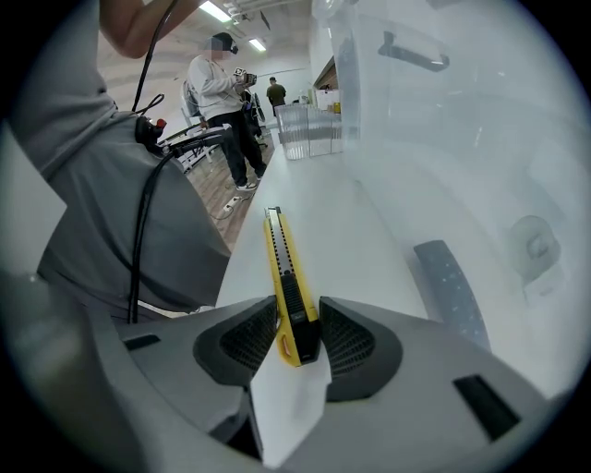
Comparing point column 266, row 199 with point column 373, row 273, the object at greater depth is point column 266, row 199.
From the camera's viewpoint, the farther of point column 325, row 256 and point column 305, row 138 is point column 305, row 138.
Measured point to point, point column 328, row 318 and point column 325, row 256 are 2.7 inches apart.
The segment joining point column 305, row 138 and point column 373, row 273 has a length of 10.9 inches.
Point column 300, row 174 is at a depth of 9.7 inches.
In this image, the depth of point column 328, row 318 is roughly 3.4 inches.
From where the picture was taken, point column 269, row 286 is about 5.0 inches away.
